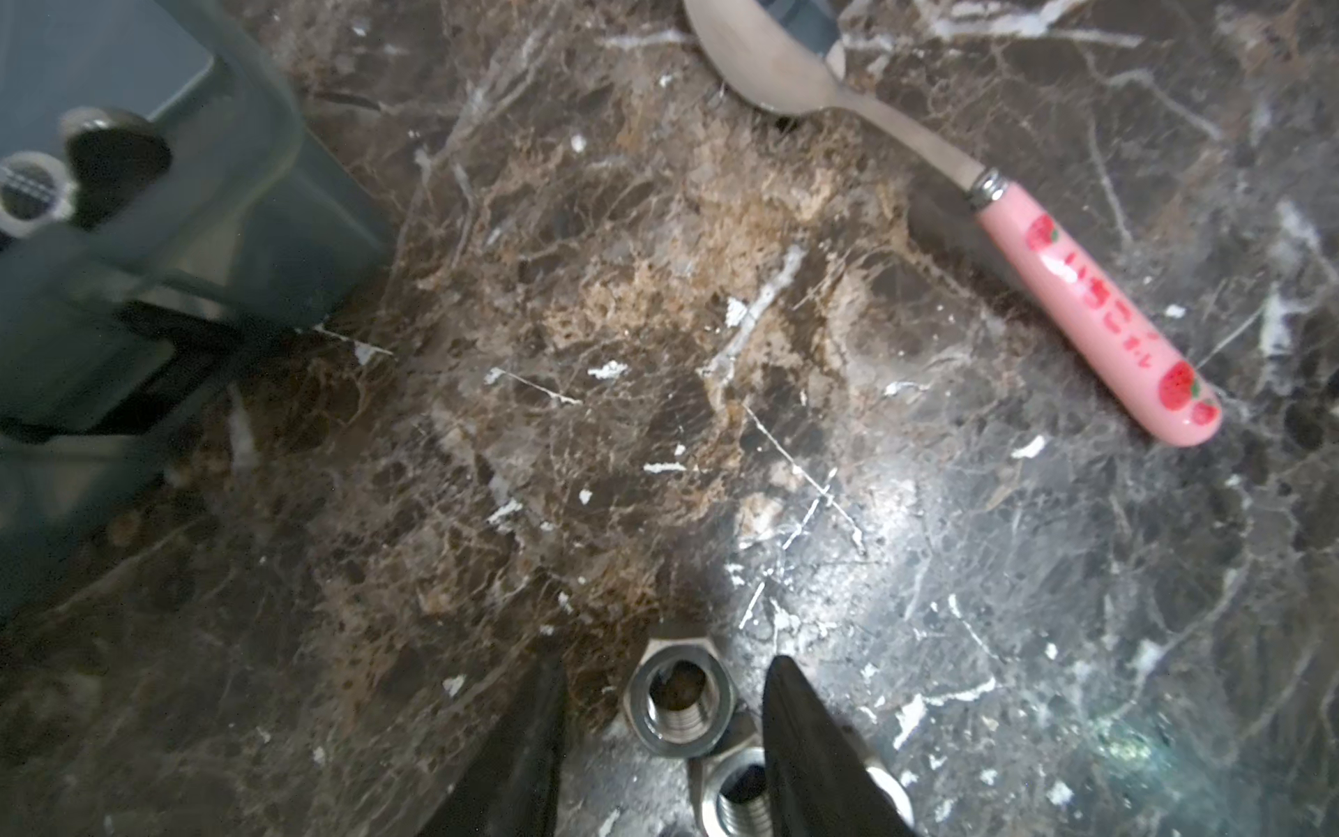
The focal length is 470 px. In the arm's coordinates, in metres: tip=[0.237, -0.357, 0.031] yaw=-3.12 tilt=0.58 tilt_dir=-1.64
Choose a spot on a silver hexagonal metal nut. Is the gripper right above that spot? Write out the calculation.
Silver hexagonal metal nut: pixel (677, 699)
Where the gripper would land: (657, 668)
Error right in the picture ≈ 0.006 m
Error up in the picture ≈ -0.012 m
Picture right, in the arm's axes = (cos(yaw), sin(yaw)) = (cos(-3.12), sin(-3.12)) = (-1.000, -0.022)
Picture up, in the arm's axes = (-sin(yaw), cos(yaw)) = (0.022, -1.000)
Move = error right × picture right + error up × picture up = 0.006 × (-1.000, -0.022) + (-0.012) × (0.022, -1.000) = (-0.006, 0.012) m
Target = tip + move = (0.237, -0.357) + (-0.006, 0.012) = (0.231, -0.345) m
Distance to move = √((-0.006)² + 0.012²) = 0.013 m
Lined up (within 0.02 m)? 0.013 < 0.02, so yes
